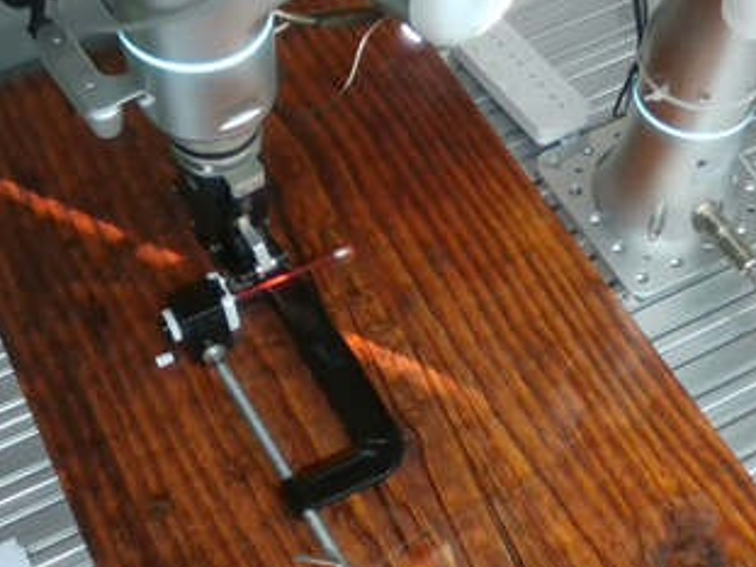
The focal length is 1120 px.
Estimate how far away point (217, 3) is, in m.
0.66
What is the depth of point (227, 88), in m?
0.73
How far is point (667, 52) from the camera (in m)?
1.04
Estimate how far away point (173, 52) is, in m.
0.69
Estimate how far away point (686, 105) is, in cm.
107.5
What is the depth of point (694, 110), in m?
1.08
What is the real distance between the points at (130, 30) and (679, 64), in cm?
55.2
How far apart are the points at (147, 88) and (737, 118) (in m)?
0.61
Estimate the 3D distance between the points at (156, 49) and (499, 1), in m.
0.21
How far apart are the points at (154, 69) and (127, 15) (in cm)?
4.1
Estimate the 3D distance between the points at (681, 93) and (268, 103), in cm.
46.4
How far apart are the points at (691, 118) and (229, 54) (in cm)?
54.3
